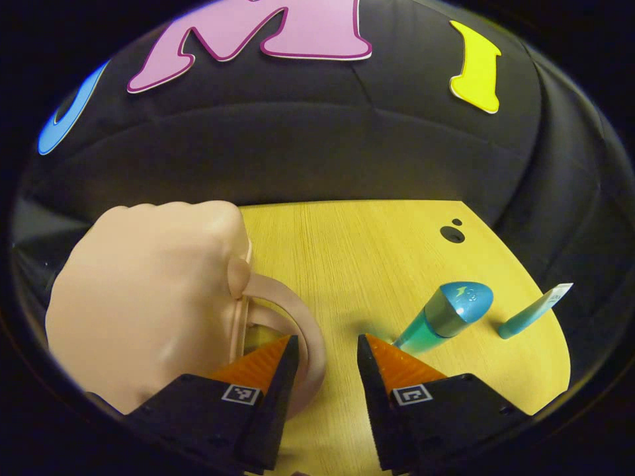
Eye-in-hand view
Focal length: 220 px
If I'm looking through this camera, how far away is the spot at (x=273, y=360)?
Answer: 3.8 in.
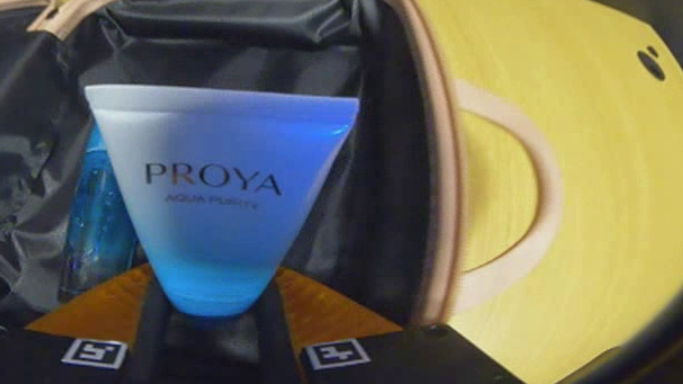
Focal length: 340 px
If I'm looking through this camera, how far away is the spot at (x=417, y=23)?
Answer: 6.3 in.
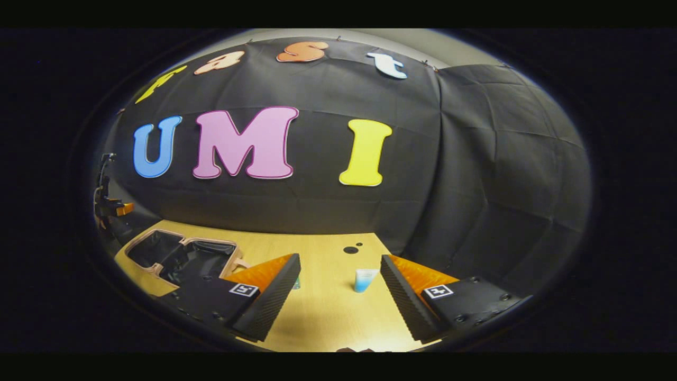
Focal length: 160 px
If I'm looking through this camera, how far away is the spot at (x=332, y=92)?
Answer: 15.6 in.
